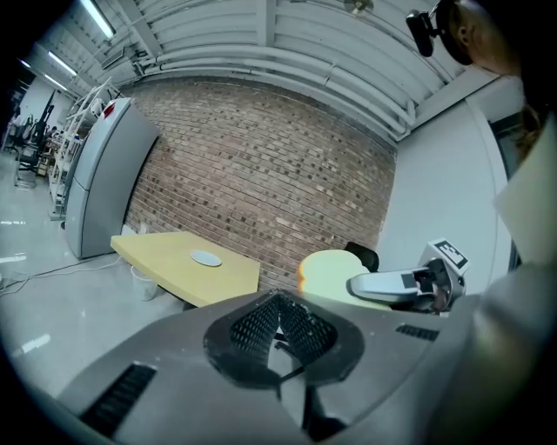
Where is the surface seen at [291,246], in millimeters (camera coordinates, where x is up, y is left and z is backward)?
(-205, -117, -1156)

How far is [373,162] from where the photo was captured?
4.057ft

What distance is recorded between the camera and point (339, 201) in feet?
3.91

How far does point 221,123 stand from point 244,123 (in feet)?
0.81

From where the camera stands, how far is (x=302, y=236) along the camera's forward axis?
3.815 ft

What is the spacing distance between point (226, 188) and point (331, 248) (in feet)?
3.66

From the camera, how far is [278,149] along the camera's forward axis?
115.9cm

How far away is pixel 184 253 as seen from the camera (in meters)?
0.56

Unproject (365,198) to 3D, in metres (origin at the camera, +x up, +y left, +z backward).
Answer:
(0.260, -0.898, -1.215)

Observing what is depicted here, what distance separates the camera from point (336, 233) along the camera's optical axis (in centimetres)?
118.6

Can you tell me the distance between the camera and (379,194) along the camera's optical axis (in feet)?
4.04

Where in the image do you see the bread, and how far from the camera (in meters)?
[332,271], 0.156 meters

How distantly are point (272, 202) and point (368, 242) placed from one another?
1065 millimetres

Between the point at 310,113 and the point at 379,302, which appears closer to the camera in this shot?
the point at 379,302

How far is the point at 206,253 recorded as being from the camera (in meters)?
0.67

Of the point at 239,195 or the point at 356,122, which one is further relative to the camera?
the point at 356,122

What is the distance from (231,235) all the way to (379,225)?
1.53 metres

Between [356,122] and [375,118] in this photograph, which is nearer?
[375,118]
